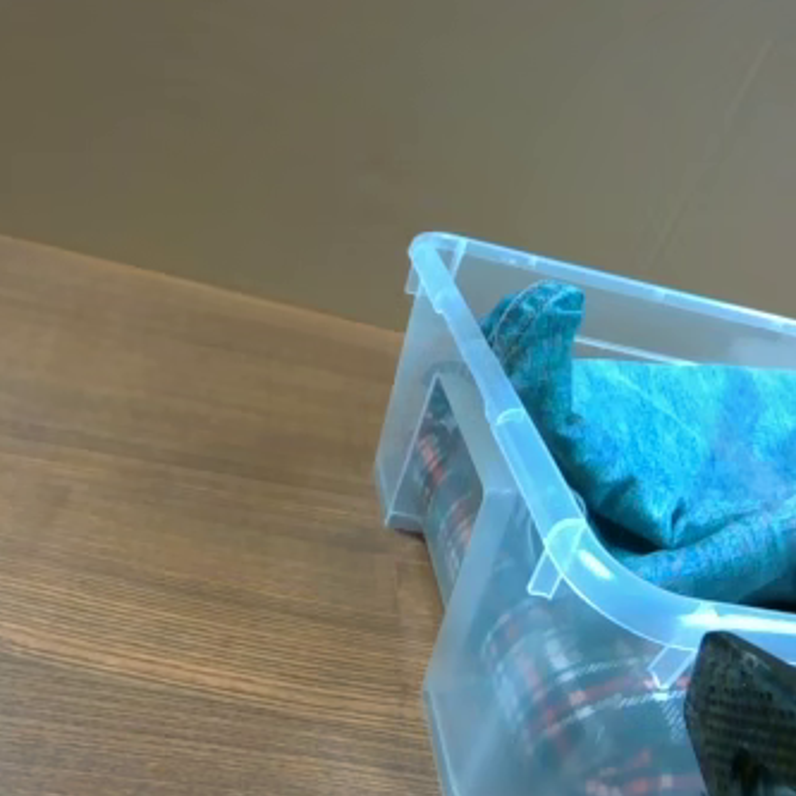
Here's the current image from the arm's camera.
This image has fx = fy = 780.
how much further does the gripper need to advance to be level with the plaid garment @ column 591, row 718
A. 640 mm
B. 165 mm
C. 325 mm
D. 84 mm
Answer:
D
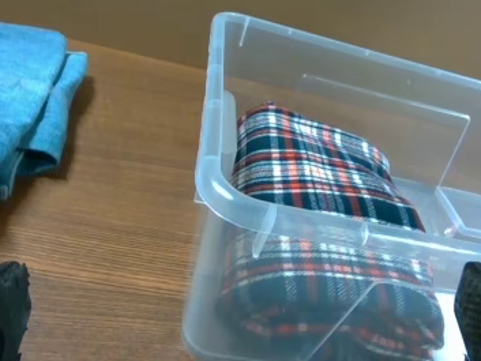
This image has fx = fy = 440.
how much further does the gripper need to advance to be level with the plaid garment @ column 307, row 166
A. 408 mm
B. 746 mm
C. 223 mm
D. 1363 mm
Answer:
C
